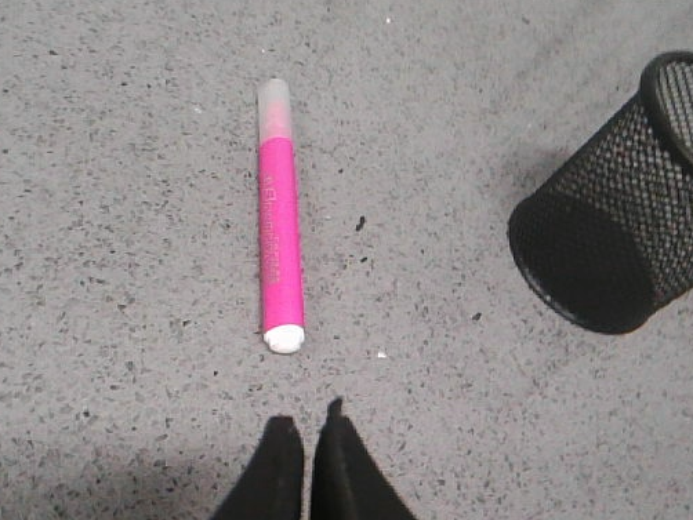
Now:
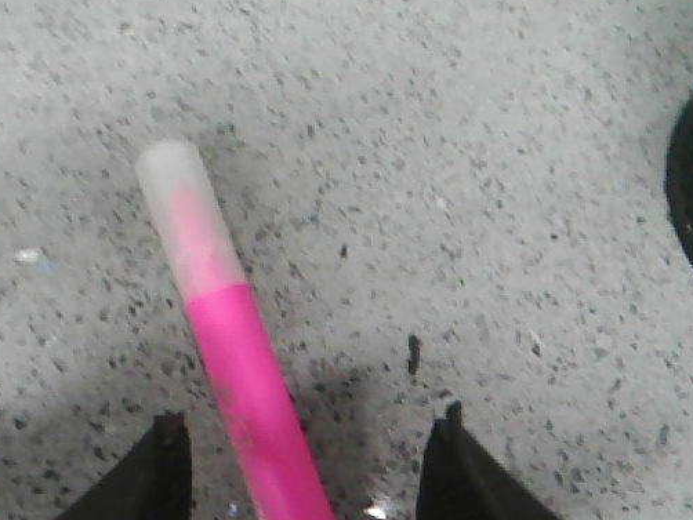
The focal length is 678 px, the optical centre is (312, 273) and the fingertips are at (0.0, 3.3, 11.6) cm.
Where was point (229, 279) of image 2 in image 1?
[287, 139]
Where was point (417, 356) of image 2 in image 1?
[362, 225]
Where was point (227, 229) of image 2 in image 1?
[290, 128]
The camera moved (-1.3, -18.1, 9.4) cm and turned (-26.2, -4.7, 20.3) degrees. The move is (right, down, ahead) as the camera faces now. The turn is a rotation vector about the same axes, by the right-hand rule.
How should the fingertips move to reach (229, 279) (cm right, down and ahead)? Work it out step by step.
In image 1: (287, 139)
Lens distortion: small
Corrected for the turn = (287, 139) rotated by (26.2, 4.7, -20.3) degrees = (225, -224)
Disparity in y = -224 - 279 = -503 px
Pixels from centre = -224 - 273 = -497 px
Depth = (focal length * move down - pixels from centre * move ahead) / disparity = (678 * (-18.1) - (-497) * 9.4) / (-503) = (-12271.8 - (-4671.8)) / (-503) = -7600 / (-503) = 15.1 cm
Right of the camera = (x - centre x) * depth / focal length = (229 - 312) * 15.1 / 678 = -1.8 cm
Down from the camera = (y - centre y) * depth / focal length = (279 - 273) * 15.1 / 678 = 0.1 cm
From the fingertips = (right, down, depth) - fingertips = (-1.8, 0.1, 15.1) - (0.0, 3.3, 11.6) = (-1.8, -3.2, 3.5) cm
Between the fingers? no
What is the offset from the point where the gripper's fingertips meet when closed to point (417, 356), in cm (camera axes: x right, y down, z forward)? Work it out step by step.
In image 1: (362, 225)
Lens distortion: small
Corrected for the turn = (362, 225) rotated by (26.2, 4.7, -20.3) degrees = (346, -147)
Disparity in y = -147 - 356 = -503 px
Pixels from centre = -147 - 273 = -420 px
Depth = (focal length * move down - pixels from centre * move ahead) / disparity = (678 * (-18.1) - (-420) * 9.4) / (-503) = (-12271.8 - (-3948)) / (-503) = -8323.8 / (-503) = 16.5 cm
Right of the camera = (x - centre x) * depth / focal length = (417 - 312) * 16.5 / 678 = 2.6 cm
Down from the camera = (y - centre y) * depth / focal length = (356 - 273) * 16.5 / 678 = 2.0 cm
From the fingertips = (right, down, depth) - fingertips = (2.6, 2.0, 16.5) - (0.0, 3.3, 11.6) = (2.6, -1.3, 4.9) cm
Between the fingers? no
